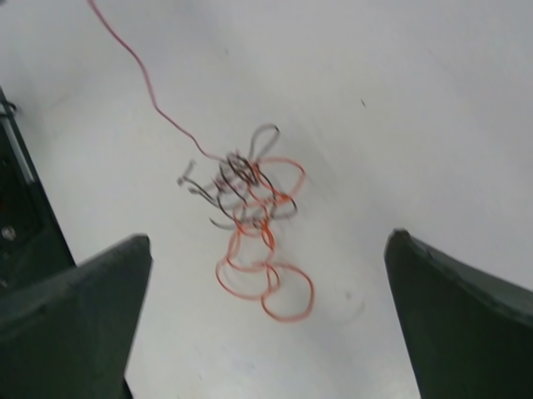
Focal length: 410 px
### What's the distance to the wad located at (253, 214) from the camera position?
41.5 cm.

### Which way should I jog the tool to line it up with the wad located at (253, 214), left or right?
Left.

